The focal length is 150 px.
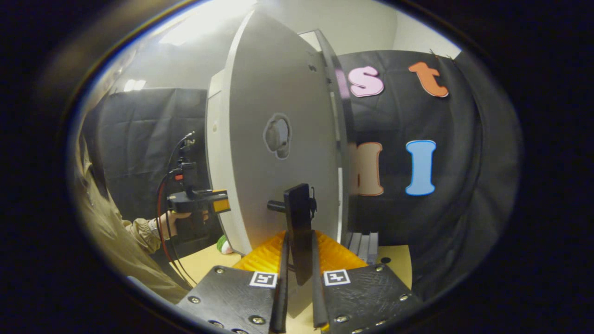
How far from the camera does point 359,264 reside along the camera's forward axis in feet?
0.239

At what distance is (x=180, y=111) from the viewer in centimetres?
59.2

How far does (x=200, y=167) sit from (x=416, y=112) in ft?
3.823

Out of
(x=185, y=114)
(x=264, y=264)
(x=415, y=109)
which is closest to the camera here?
(x=264, y=264)

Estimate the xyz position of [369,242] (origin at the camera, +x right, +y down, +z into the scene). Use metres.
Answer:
(0.253, 0.288, 0.426)

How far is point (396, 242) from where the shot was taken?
55.7 centimetres

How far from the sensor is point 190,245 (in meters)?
0.689

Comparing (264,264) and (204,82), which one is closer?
(264,264)

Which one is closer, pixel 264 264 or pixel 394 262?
pixel 264 264

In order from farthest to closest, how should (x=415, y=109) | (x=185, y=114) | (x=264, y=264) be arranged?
1. (x=185, y=114)
2. (x=415, y=109)
3. (x=264, y=264)

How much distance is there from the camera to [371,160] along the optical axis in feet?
1.974

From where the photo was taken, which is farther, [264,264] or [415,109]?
[415,109]

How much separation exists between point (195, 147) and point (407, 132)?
1089 millimetres

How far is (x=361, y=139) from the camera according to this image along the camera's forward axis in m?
0.614

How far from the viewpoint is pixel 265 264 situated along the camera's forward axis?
0.077 meters

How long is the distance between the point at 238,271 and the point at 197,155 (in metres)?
0.884

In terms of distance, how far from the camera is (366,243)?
0.424 m

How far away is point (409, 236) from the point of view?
51.6 centimetres

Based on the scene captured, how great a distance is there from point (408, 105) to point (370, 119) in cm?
20.7

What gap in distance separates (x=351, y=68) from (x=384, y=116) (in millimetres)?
354

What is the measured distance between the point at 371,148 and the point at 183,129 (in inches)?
39.39

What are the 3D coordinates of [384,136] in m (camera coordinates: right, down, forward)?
(0.375, -0.169, 0.554)

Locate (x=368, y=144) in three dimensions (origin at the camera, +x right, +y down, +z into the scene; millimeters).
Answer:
(315, -132, 599)
